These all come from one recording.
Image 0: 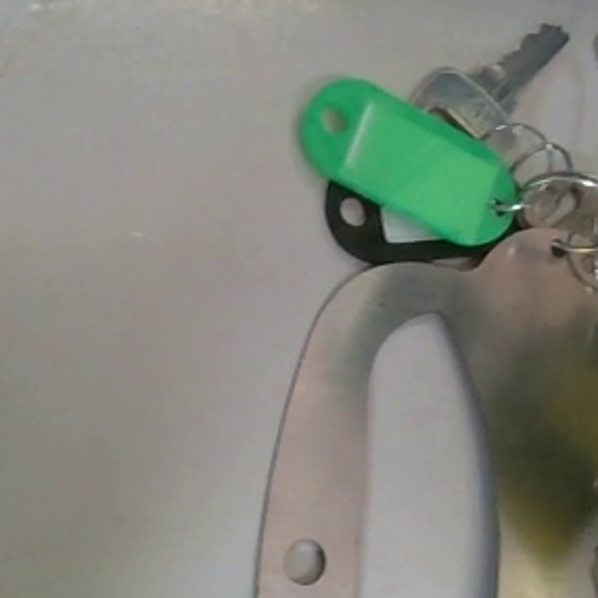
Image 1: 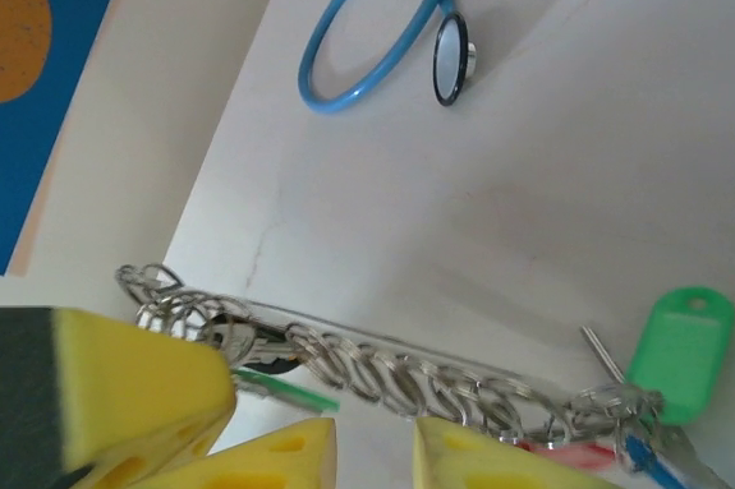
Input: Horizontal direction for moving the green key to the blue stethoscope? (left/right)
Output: left
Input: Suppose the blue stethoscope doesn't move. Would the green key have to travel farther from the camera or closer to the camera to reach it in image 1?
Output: farther
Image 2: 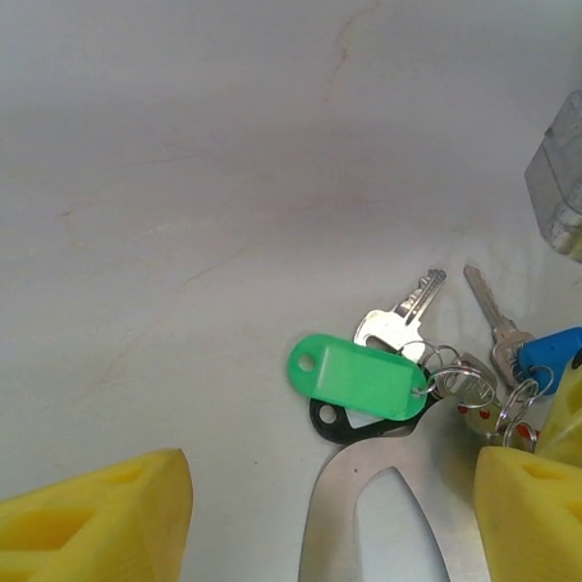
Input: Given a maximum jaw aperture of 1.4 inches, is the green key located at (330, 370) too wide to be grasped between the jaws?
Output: no
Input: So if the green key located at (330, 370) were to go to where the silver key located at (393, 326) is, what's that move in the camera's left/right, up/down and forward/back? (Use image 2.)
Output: 0.9 inches to the right, 0.5 inches up and 0.7 inches forward
